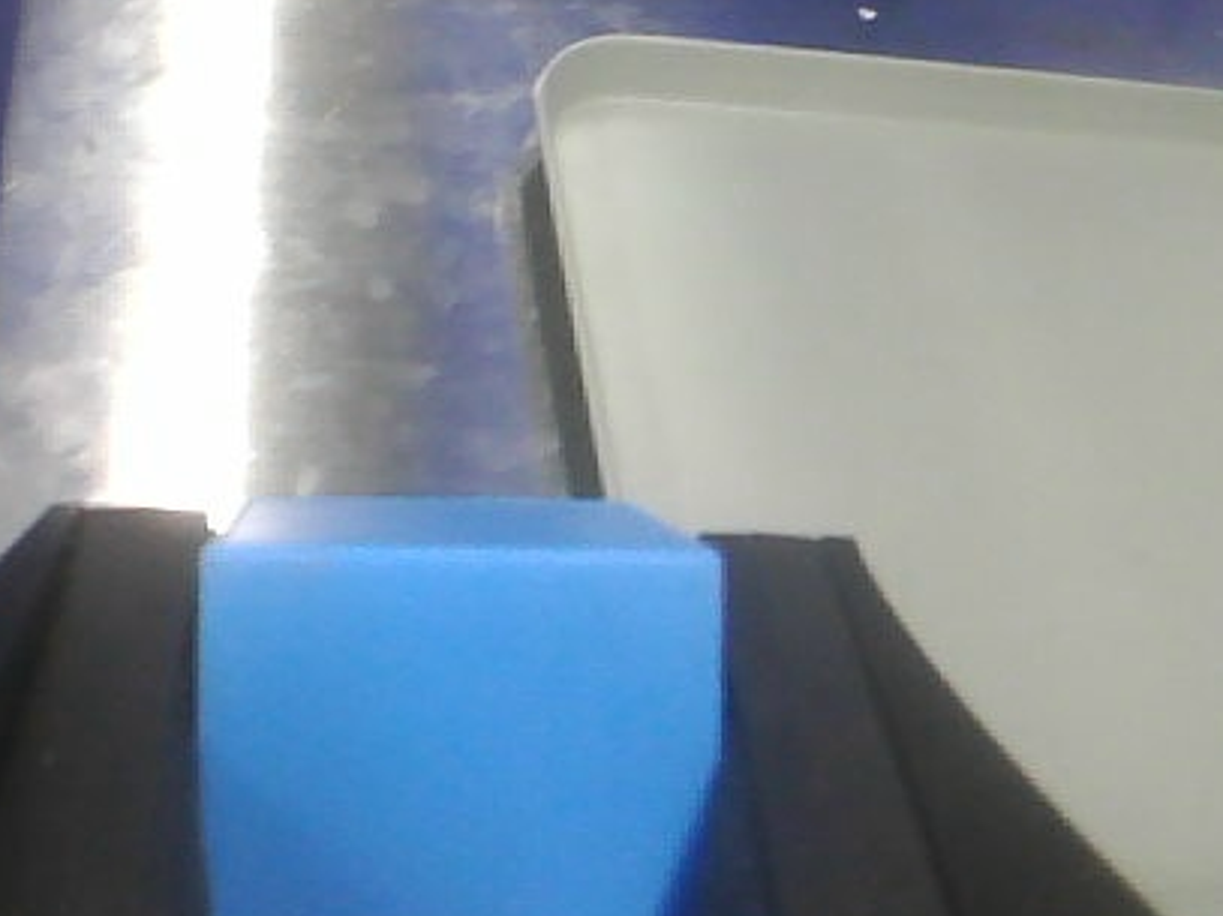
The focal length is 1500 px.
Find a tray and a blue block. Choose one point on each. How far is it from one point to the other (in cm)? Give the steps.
Tray: pixel (987, 467), depth ≈ 36.1 cm
Blue block: pixel (461, 695), depth ≈ 9.3 cm
Difference across the image ≈ 13.5 cm
Depth difference = 36.1 - 9.3 = 26.8 cm
Straight-line distance = √(difference across the image² + depth difference²) = √(13.5² + 26.8²) = 30.0 cm
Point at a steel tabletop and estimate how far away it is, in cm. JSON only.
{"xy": [295, 163], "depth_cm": 38.2}
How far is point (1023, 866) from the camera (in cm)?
8.0
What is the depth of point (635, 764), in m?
0.093
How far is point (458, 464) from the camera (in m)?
0.335
